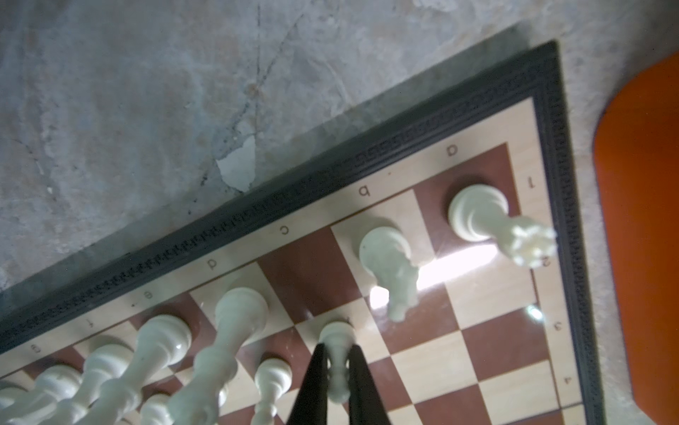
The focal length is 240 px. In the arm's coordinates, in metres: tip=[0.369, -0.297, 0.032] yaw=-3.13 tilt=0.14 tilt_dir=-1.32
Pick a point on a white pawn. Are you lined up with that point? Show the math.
White pawn: pixel (337, 333)
Going straight down, the gripper lands at: (333, 341)
Offset right in the picture ≈ 0.002 m
Offset up in the picture ≈ 0.006 m
Picture right, in the arm's axes = (cos(yaw), sin(yaw)) = (cos(-3.13), sin(-3.13)) = (-1.000, -0.012)
Picture up, in the arm's axes = (-sin(yaw), cos(yaw)) = (0.012, -1.000)
Move = offset right × picture right + offset up × picture up = 0.002 × (-1.000, -0.012) + 0.006 × (0.012, -1.000) = (-0.002, -0.006) m
Goal = tip + move = (0.369, -0.297) + (-0.002, -0.006) = (0.367, -0.303) m
Distance to move = √((-0.002)² + (-0.006)²) = 0.006 m
Lined up (within 0.02 m)? 0.006 < 0.02, so yes
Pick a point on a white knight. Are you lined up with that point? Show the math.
White knight: pixel (389, 253)
Going straight down, the gripper lands at: (333, 341)
Offset right in the picture ≈ 0.018 m
Offset up in the picture ≈ 0.046 m
Picture right, in the arm's axes = (cos(yaw), sin(yaw)) = (cos(-3.13), sin(-3.13)) = (-1.000, -0.012)
Picture up, in the arm's axes = (-sin(yaw), cos(yaw)) = (0.012, -1.000)
Move = offset right × picture right + offset up × picture up = 0.018 × (-1.000, -0.012) + 0.046 × (0.012, -1.000) = (-0.017, -0.046) m
Goal = tip + move = (0.369, -0.297) + (-0.017, -0.046) = (0.352, -0.343) m
Distance to move = √((-0.017)² + (-0.046)²) = 0.049 m
Lined up (within 0.02 m)? 0.049 ≥ 0.02, so no
